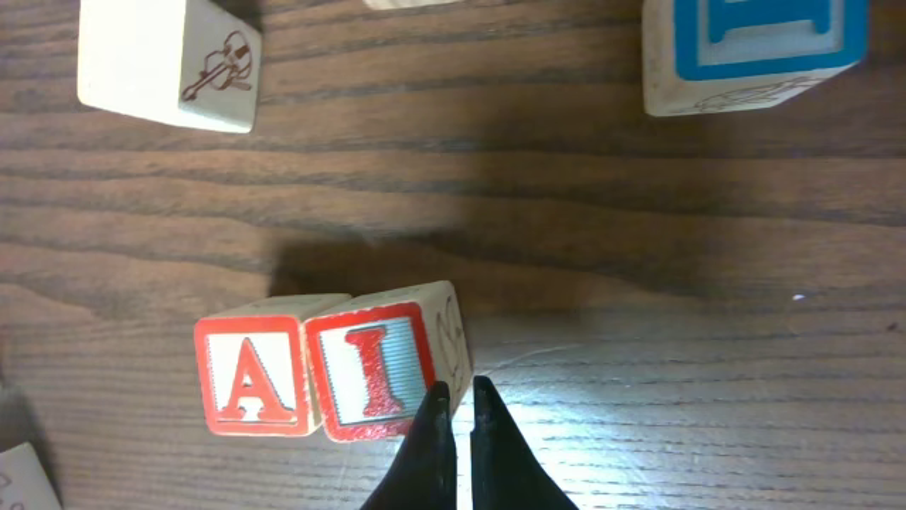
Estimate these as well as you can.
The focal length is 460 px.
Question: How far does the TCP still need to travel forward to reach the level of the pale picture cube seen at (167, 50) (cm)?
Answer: 4.5 centimeters

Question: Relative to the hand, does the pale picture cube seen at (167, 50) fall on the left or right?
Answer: left

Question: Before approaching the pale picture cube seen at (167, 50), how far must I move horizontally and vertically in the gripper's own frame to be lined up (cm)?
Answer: 6.7 centimeters to the left, then 7.0 centimeters up

